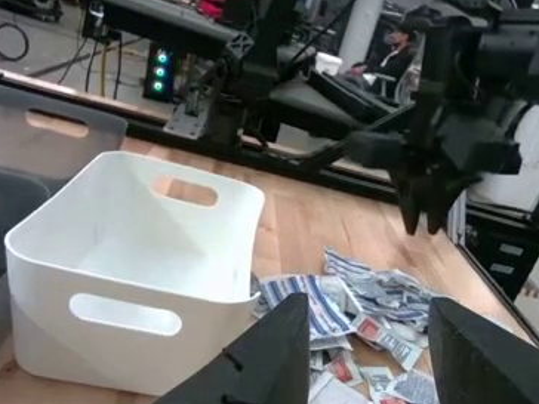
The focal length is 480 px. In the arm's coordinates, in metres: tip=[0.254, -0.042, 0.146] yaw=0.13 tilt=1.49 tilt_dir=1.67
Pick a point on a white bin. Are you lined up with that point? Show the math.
White bin: at (131, 258)
Going straight down, the gripper lands: below the picture
Gap right in the picture: about -0.140 m
Gap up in the picture: about 0.290 m
Picture right, in the arm's axes = (cos(yaw), sin(yaw)) = (cos(0.13), sin(0.13)) = (0.992, 0.130)
Picture up, in the arm's axes = (-sin(yaw), cos(yaw)) = (-0.130, 0.992)
Move = gap right * picture right + gap up * picture up = -0.140 * (0.992, 0.130) + 0.290 * (-0.130, 0.992) = (-0.177, 0.269) m
New position = tip + move = (0.254, -0.042) + (-0.177, 0.269) = (0.077, 0.227) m
Length of the move = sqrt((-0.177)^2 + 0.269^2) = 0.322 m
Lined up (within 0.02 m)? 0.322 >= 0.02, so no
